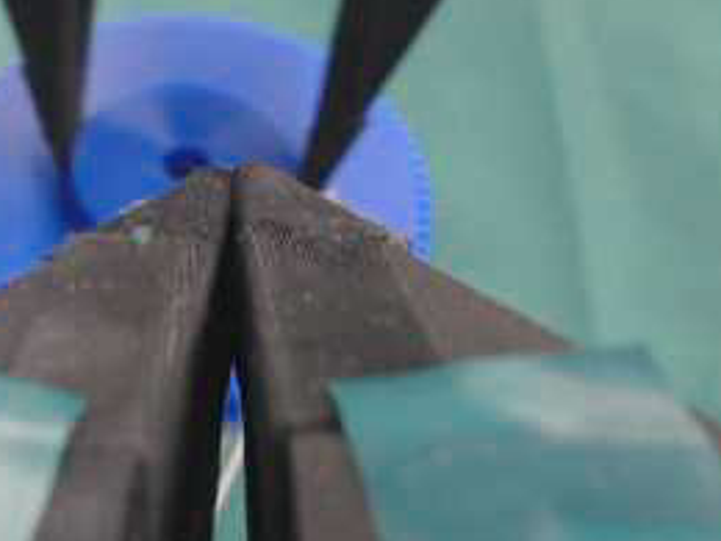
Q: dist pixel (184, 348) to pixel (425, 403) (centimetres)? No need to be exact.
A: ~2 centimetres
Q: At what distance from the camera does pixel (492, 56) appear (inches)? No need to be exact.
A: ~21 inches
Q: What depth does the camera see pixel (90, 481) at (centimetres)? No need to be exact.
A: ~6 centimetres
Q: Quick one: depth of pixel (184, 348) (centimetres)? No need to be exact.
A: ~8 centimetres
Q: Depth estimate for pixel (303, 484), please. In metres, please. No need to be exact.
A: ~0.07 metres
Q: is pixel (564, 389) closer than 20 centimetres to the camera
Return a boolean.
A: True
